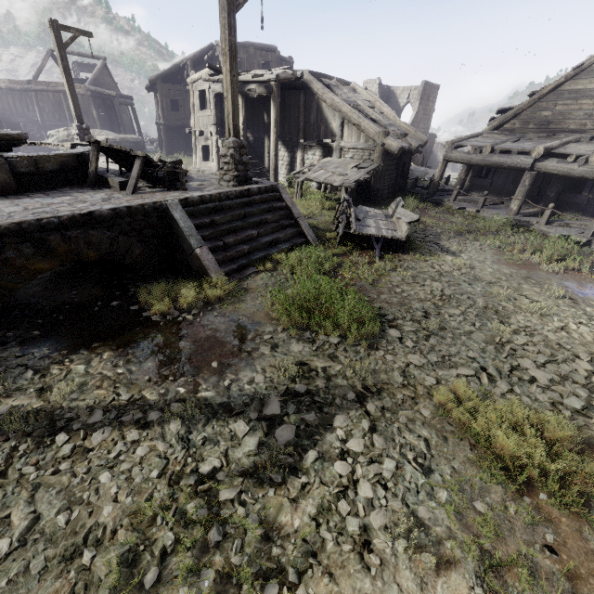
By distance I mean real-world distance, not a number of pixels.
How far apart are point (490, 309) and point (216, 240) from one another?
625cm

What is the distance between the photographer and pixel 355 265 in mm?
7938

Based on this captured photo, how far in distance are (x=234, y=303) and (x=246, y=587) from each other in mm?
4335

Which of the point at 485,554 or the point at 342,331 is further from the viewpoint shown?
the point at 342,331

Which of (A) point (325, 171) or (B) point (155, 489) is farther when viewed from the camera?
(A) point (325, 171)

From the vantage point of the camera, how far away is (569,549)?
2.63 m

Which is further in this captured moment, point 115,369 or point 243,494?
point 115,369

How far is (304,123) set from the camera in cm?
1625

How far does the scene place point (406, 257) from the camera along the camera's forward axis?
870cm

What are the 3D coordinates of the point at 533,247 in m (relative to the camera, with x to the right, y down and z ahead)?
(7.65, -1.61, 9.62)

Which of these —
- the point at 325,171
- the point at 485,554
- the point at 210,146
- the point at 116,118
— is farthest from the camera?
the point at 116,118

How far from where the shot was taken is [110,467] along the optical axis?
302 cm

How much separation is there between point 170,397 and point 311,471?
200cm

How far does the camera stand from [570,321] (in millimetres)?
5926

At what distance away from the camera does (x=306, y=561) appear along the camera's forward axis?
2.46 meters

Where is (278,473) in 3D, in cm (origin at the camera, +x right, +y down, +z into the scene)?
(-19, 181, 304)

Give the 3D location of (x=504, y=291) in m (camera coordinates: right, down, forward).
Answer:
(4.79, -0.12, 6.86)

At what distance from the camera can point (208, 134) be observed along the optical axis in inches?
699

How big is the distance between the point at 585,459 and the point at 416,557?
2467 millimetres

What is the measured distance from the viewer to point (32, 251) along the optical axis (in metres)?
4.86

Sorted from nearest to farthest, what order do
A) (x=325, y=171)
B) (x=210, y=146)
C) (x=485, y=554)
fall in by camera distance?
1. (x=485, y=554)
2. (x=325, y=171)
3. (x=210, y=146)

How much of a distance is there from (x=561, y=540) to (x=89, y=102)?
38.3 m

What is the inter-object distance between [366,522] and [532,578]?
51.9 inches
